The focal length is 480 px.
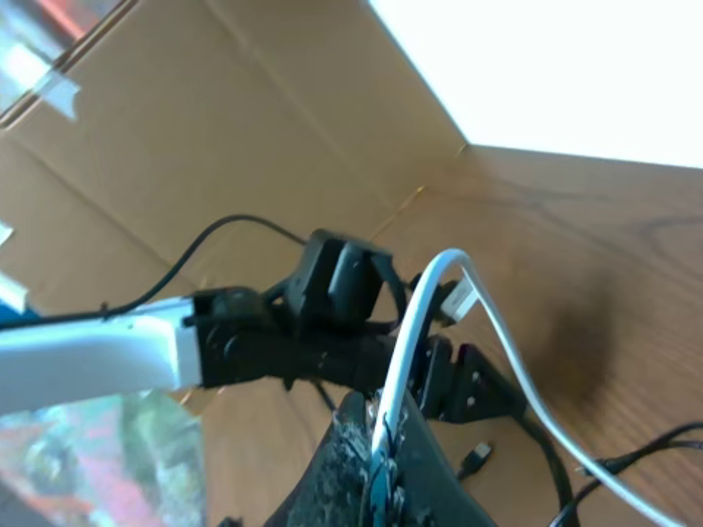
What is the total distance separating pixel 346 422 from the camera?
3.22 inches

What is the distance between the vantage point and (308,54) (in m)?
0.86

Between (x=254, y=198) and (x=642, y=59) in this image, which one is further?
(x=254, y=198)

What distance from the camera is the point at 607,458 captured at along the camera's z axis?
1.300 ft

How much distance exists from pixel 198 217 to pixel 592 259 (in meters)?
0.67

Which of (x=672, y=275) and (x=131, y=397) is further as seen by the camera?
(x=131, y=397)

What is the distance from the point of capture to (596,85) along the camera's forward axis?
1.895 ft

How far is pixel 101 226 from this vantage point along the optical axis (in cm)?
85.6

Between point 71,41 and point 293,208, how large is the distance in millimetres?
454

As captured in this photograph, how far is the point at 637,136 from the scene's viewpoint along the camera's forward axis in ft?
1.93

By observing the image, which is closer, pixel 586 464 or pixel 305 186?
pixel 586 464

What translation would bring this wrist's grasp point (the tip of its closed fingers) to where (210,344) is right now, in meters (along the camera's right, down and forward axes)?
(-0.103, 0.023, 0.246)

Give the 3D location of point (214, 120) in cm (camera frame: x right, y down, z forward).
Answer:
(-24.4, -25.5, 85.5)

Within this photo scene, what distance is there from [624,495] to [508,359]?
0.626 feet

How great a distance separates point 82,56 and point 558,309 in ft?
2.67

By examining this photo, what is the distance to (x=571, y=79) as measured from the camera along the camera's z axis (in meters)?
0.61

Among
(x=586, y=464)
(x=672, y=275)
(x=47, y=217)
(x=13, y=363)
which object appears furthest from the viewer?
(x=47, y=217)

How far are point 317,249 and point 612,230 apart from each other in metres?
0.39

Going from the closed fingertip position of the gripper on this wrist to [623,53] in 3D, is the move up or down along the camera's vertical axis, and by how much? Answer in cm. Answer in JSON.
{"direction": "up", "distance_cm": 26.7}

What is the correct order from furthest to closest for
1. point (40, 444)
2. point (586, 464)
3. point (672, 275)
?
point (40, 444) > point (672, 275) > point (586, 464)

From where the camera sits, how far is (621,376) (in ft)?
1.43

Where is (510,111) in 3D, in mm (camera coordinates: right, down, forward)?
(266, -253, 783)

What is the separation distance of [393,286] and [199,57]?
0.64 metres

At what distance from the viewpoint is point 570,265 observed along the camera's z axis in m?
0.57

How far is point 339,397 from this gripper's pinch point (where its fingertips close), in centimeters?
64.0

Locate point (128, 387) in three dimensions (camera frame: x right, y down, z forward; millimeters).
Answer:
(-154, 85, 332)

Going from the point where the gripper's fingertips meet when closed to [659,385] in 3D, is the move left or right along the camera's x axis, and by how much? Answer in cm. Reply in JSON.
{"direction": "right", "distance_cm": 26.9}
